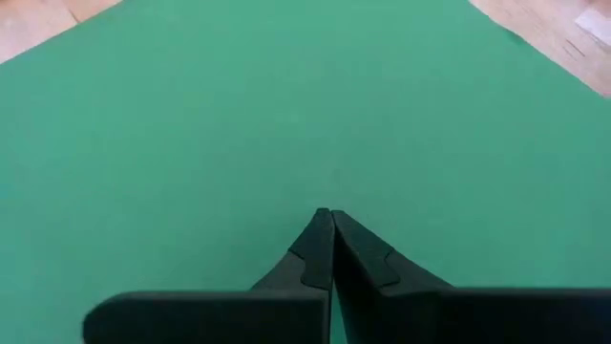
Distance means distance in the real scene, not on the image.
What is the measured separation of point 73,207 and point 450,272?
0.145 metres

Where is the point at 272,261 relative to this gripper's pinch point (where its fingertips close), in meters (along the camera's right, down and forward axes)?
(-0.022, 0.014, 0.006)

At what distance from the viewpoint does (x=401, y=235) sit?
0.117 metres

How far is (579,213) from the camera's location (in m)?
0.117

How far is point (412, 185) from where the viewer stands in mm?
123

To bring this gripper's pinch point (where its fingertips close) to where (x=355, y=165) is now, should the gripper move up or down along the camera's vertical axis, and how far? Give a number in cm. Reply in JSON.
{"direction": "up", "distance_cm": 2.2}

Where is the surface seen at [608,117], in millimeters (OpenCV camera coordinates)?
(128, -24, 129)

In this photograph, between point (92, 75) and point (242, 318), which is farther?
point (92, 75)

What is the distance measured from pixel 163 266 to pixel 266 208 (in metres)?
0.043

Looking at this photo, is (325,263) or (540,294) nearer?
(540,294)

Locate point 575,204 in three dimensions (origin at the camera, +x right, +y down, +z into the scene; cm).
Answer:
(10.5, 1.1, 11.9)

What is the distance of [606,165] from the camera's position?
0.403ft

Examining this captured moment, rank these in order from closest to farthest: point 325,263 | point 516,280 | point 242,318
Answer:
point 242,318 → point 325,263 → point 516,280

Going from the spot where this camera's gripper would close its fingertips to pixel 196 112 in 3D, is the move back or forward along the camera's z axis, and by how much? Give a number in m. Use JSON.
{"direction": "forward", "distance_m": 0.024}

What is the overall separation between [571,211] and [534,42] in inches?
3.13

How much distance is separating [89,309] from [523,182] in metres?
0.170

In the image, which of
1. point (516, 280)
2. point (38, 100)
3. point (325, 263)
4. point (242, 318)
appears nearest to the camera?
point (242, 318)

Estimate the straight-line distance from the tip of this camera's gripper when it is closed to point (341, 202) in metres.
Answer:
0.015

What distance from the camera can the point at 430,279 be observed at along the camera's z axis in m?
0.062

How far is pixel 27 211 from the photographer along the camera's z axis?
119mm

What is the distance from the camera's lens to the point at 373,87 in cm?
13.6

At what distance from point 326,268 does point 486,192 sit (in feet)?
0.287

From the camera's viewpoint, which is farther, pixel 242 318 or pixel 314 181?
pixel 314 181

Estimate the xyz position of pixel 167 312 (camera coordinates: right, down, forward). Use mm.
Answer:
(-15, 16, 35)

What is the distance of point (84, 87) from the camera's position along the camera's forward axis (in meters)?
0.137

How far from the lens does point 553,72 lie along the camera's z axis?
13.7cm
